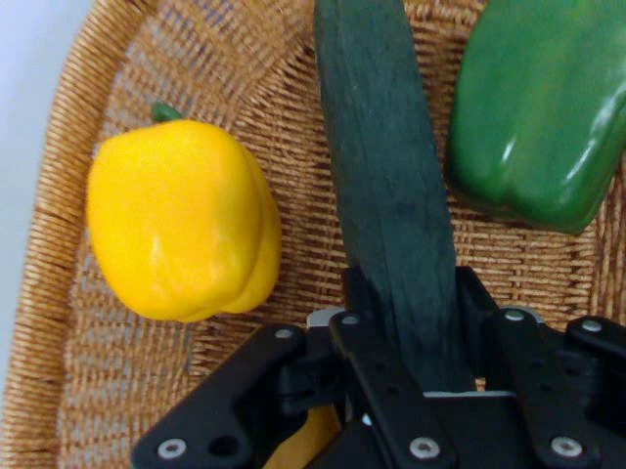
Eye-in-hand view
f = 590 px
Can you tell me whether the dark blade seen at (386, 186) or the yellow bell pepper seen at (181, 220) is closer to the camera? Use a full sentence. The nearer to the camera, of the dark blade seen at (386, 186) and the yellow bell pepper seen at (181, 220), is the dark blade.
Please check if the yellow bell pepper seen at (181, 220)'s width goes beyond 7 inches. Nope
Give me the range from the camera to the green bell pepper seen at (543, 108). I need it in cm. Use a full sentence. From where the picture was taken, the green bell pepper seen at (543, 108) is about 19.3 centimeters away.
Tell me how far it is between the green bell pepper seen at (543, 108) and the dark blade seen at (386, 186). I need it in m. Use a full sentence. The 3D distance between the green bell pepper seen at (543, 108) and the dark blade seen at (386, 186) comes to 0.061 meters.
